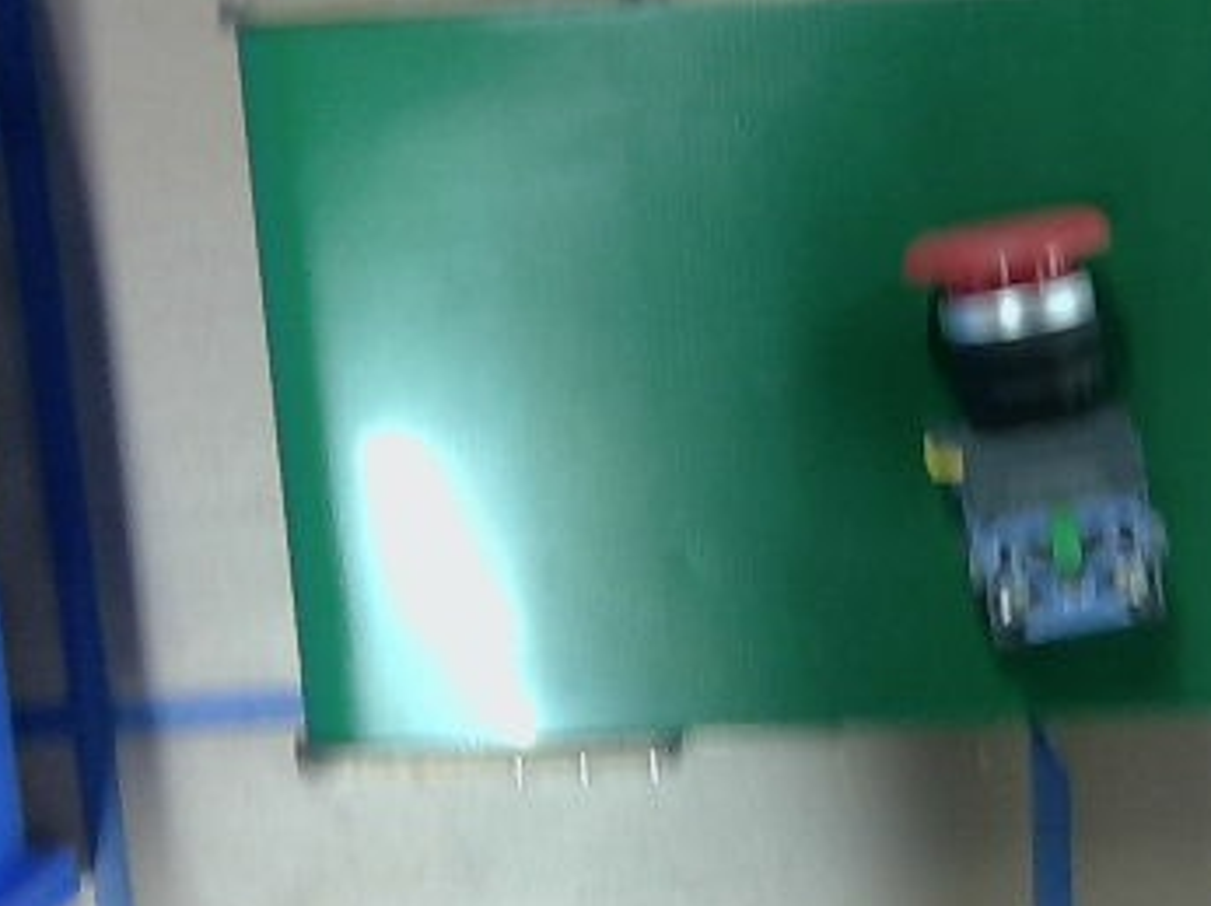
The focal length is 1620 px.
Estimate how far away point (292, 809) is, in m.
0.413
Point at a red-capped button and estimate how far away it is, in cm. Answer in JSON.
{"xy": [1044, 243], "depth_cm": 31.7}
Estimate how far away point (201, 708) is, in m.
0.409
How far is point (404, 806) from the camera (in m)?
0.413
